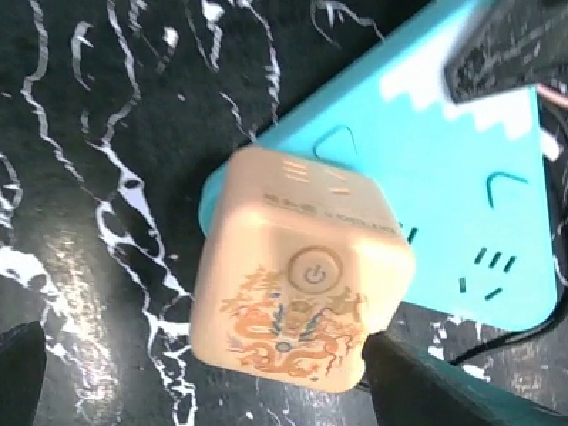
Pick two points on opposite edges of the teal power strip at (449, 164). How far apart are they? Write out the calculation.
Physical span ≈ 12.5 cm
Endpoints: (365, 54), (555, 301)
Span in pixels = √((555 - 365)² + (301 - 54)²) = 312 px
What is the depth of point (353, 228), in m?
0.152
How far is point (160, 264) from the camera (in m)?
0.253
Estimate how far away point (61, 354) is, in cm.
25.7
